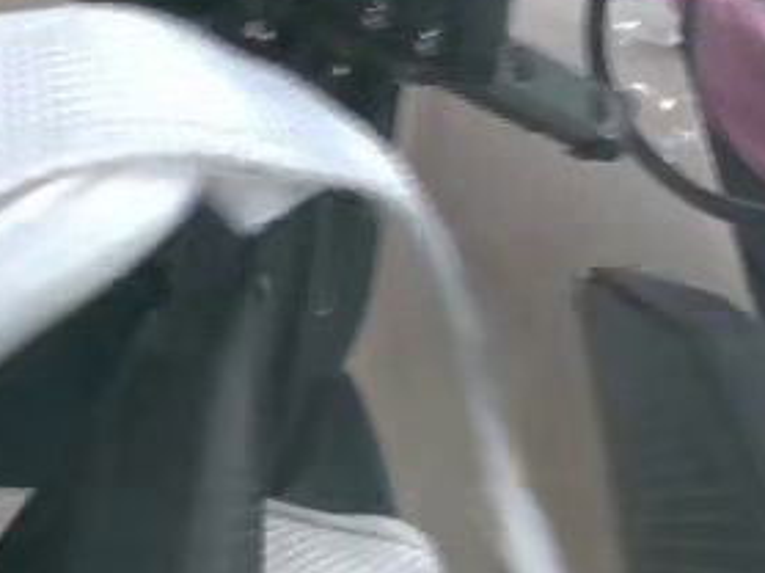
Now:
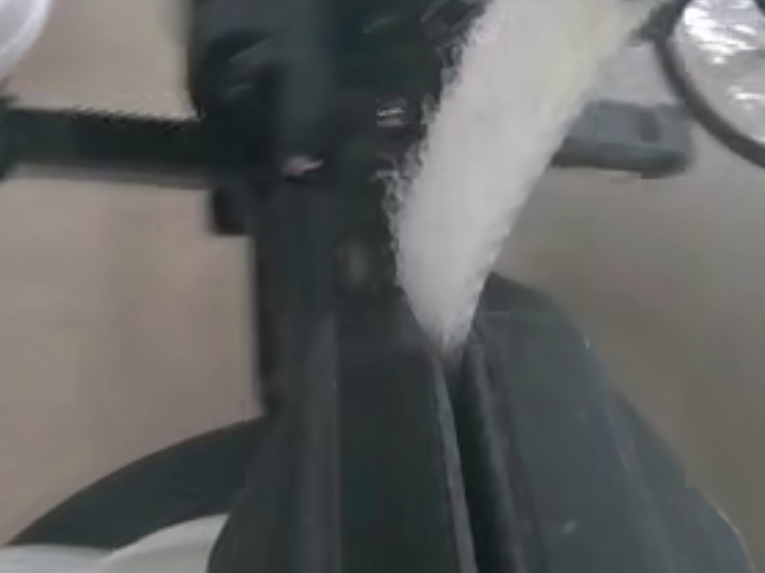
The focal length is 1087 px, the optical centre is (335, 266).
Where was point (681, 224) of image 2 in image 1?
[548, 197]
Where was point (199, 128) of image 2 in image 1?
out of view
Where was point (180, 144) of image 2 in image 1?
out of view
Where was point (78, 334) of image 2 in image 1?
out of view
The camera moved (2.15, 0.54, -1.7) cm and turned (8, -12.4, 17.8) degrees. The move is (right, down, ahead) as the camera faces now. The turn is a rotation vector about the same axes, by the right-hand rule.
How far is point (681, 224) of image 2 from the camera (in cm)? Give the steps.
Match in image 1: (548, 197)
Lens distortion: small
Corrected for the turn = (548, 197) rotated by (-8, 12.4, -17.8) degrees = (792, 244)
Disparity in x = 792 - 681 = 111 px
Pixels from centre = 792 - 335 = 457 px
Depth = (focal length * move right - pixels from centre * move ahead) / disparity = (1087 * 2.15 - 457 * (-1.7)) / 111 = (2337.05 - (-776.9)) / 111 = 3113.95 / 111 = 28.1 cm
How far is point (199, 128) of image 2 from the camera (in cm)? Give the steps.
Match in image 1: out of view, so can't triangulate
Depth by eye ≈ 18.7 cm
